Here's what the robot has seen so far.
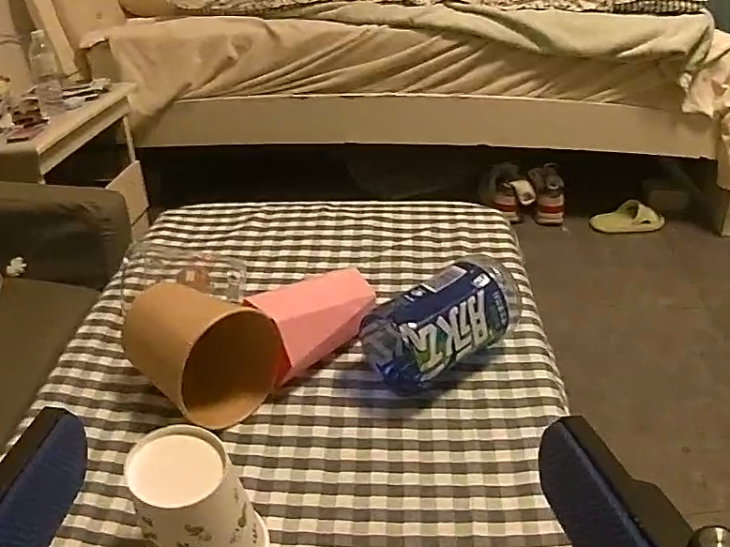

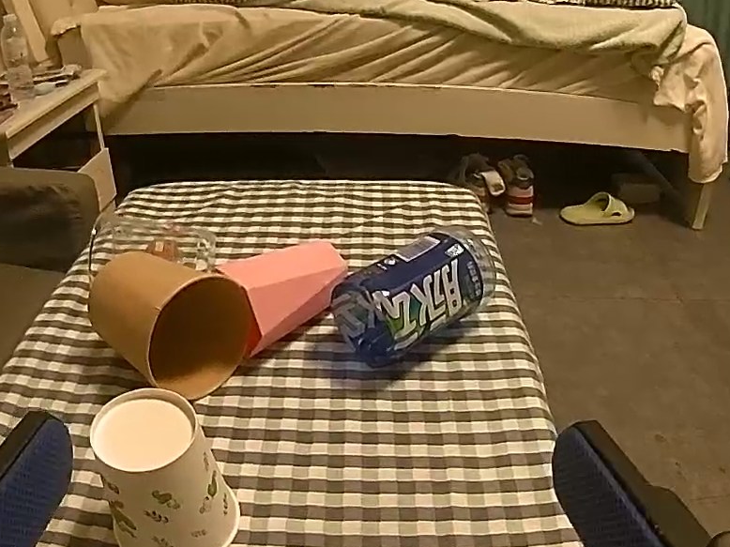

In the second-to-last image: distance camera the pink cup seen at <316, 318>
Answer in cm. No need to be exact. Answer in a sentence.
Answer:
In camera coordinates, the pink cup seen at <316, 318> has a depth of 41 centimeters.
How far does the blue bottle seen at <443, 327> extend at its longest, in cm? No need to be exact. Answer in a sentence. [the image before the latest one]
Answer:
The longest side of the blue bottle seen at <443, 327> is approximately 12 centimeters.
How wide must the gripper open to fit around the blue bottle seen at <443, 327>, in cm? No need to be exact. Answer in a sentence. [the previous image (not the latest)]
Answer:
From the image, the width of the blue bottle seen at <443, 327> is estimated at 6 centimeters.
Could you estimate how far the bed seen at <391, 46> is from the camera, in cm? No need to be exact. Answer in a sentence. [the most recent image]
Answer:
The range from the camera to the bed seen at <391, 46> is 142 centimeters.
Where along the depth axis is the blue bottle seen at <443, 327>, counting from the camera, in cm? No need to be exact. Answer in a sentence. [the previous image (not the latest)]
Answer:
In camera coordinates, the blue bottle seen at <443, 327> has a depth of 37 centimeters.
